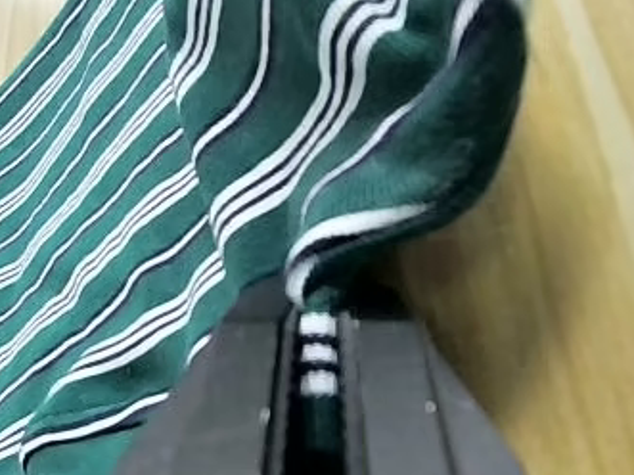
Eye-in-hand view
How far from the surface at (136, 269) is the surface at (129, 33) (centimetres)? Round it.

11

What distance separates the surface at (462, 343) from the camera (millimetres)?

105

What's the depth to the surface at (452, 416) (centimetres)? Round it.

7

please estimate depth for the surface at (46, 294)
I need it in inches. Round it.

9

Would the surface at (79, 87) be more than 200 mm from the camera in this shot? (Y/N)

Y

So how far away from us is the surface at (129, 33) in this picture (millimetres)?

226

